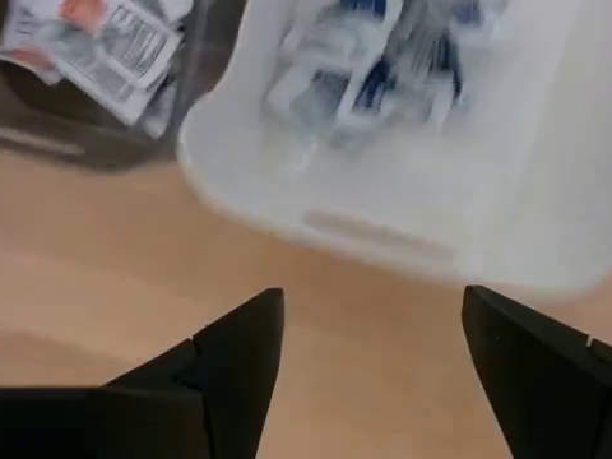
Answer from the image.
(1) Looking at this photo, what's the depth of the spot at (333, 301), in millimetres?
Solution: Roughly 211 millimetres.
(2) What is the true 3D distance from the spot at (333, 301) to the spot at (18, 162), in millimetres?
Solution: Roughly 179 millimetres.
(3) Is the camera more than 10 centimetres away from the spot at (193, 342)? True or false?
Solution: False.
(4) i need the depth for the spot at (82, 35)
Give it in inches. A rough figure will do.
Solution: Roughly 8 inches.
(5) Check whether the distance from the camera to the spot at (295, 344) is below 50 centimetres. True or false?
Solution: True.
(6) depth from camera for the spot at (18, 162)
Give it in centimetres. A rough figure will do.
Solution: Roughly 22 centimetres.
